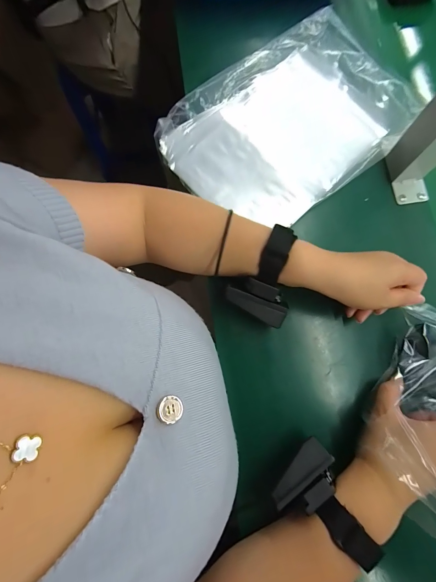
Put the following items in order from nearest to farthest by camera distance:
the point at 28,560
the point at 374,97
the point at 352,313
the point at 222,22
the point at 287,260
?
the point at 28,560 → the point at 287,260 → the point at 352,313 → the point at 374,97 → the point at 222,22

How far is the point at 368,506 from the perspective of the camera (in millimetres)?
242

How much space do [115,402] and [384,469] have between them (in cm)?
24.1

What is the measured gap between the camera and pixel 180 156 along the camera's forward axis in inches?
14.88

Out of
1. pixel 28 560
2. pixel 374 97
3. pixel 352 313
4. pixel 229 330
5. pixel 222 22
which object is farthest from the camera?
pixel 222 22

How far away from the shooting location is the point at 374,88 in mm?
386

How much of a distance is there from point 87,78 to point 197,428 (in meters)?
0.882

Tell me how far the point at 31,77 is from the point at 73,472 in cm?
112.7

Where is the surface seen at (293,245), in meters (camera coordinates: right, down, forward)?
(0.076, -0.045, 0.280)

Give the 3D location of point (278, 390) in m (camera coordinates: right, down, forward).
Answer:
(0.070, 0.114, 0.324)

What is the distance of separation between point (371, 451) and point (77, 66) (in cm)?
95.9

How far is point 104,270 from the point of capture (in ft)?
0.669

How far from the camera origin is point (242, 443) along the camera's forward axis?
12.35 inches

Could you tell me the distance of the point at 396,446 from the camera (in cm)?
25.0

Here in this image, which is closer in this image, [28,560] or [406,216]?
[28,560]

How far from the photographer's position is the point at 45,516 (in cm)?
14.8

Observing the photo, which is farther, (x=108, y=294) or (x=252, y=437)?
(x=252, y=437)

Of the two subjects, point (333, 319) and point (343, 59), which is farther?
point (343, 59)

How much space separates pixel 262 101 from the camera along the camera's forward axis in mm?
395

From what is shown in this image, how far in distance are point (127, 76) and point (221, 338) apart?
0.728m

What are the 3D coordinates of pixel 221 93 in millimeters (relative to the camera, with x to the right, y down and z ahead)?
(6, -284, 402)

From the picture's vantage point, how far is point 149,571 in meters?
0.156

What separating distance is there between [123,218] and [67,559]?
0.814ft
